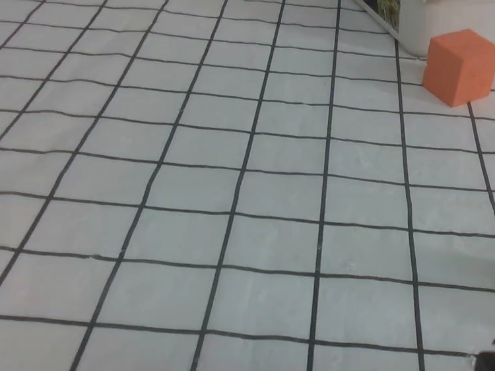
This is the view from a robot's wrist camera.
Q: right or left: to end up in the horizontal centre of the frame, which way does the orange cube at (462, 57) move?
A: left
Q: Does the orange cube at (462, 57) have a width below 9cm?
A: yes
